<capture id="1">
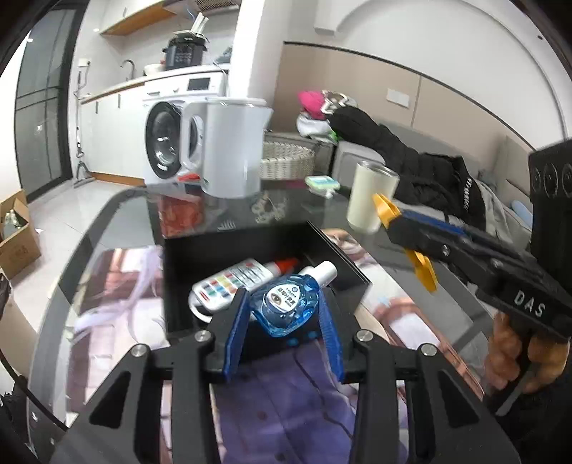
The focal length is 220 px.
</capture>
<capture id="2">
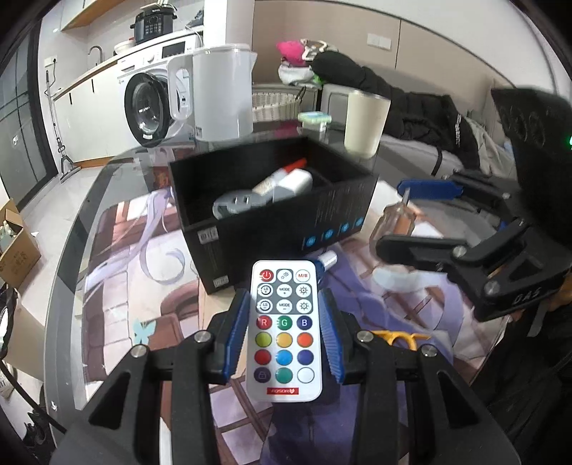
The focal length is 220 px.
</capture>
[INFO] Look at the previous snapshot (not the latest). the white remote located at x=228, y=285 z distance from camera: 22.3cm
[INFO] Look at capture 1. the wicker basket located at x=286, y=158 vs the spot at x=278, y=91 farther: the spot at x=278, y=91
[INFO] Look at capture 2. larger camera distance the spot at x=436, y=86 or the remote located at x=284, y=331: the spot at x=436, y=86
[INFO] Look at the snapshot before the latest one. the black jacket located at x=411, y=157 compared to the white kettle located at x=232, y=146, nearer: the white kettle
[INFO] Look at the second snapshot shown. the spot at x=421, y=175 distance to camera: 39.7cm
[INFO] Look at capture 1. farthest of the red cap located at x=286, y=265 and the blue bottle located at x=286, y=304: the red cap
